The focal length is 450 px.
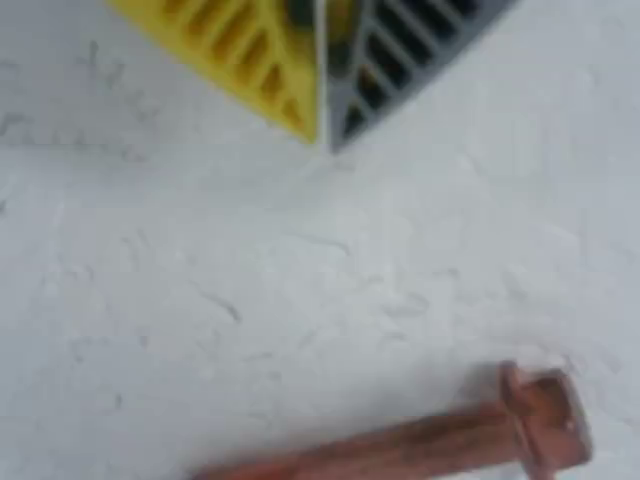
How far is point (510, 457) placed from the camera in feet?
0.462

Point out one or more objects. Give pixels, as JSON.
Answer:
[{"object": "bolt", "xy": [420, 440]}]

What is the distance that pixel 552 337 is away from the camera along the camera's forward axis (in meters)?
0.151

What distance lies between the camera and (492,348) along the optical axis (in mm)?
149

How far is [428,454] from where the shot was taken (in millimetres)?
140

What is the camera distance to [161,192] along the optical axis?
152 millimetres
